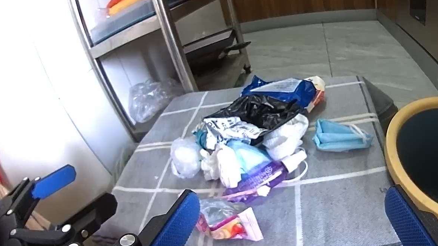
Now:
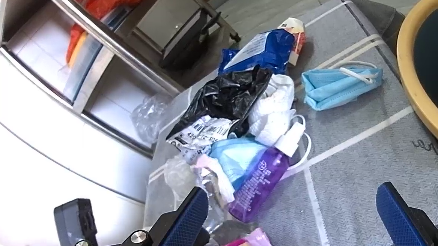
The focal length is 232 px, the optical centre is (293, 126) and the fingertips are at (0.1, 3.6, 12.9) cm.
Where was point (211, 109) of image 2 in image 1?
[246, 114]
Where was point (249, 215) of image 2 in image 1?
[242, 203]
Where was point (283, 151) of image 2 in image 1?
[286, 166]
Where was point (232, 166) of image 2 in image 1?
[241, 162]
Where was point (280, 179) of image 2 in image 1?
[275, 186]
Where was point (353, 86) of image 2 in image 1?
[350, 140]
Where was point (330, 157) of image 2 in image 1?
[317, 183]
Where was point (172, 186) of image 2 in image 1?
[175, 159]
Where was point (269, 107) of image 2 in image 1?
[289, 131]
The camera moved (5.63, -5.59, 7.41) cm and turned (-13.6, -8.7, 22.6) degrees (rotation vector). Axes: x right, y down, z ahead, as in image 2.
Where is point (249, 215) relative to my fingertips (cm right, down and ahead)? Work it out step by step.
Same point in image 1: (242, 203)
Lens distortion: small
Without the rotation = (242, 203) rotated by (13.6, 8.7, -22.6) degrees = (300, 152)
Disparity in y = 152 − 215 = -63 px
Pixels from centre = 152 − 126 = 26 px
Depth = (focal length × move down − pixels from centre × move ahead) / disparity = (232 × (-5.59) − 26 × 7.41) / (-63) = (-1296.88 − 192.66) / (-63) = -1489.54 / (-63) = 23.6 cm
Right of the camera ≈ -4.8 cm
Down from the camera ≈ 9.7 cm
From the fingertips = (right, down, depth) − fingertips = (-4.8, 9.7, 23.6) − (0.1, 3.6, 12.9) = (-4.9, 6.1, 10.7) cm
Between the fingers? no
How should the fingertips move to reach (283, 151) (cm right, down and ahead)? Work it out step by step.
Same point in image 1: (286, 166)
Lens distortion: small
Without the rotation = (286, 166) rotated by (13.6, 8.7, -22.6) degrees = (326, 105)
Disparity in y = 105 − 151 = -46 px
Pixels from centre = 105 − 126 = -21 px
Depth = (focal length × move down − pixels from centre × move ahead) / disparity = (232 × (-5.59) − (-21) × 7.41) / (-46) = (-1296.88 − (-155.61)) / (-46) = -1141.27 / (-46) = 24.8 cm
Right of the camera = (x − centre x) × depth / focal length = (283 − 293) × 24.8 / 232 = -1.1 cm
Down from the camera = (y − centre y) × depth / focal length = (151 − 126) × 24.8 / 232 = 2.7 cm
From the fingertips = (right, down, depth) − fingertips = (-1.1, 2.7, 24.8) − (0.1, 3.6, 12.9) = (-1.2, -0.9, 11.9) cm
Between the fingers? no
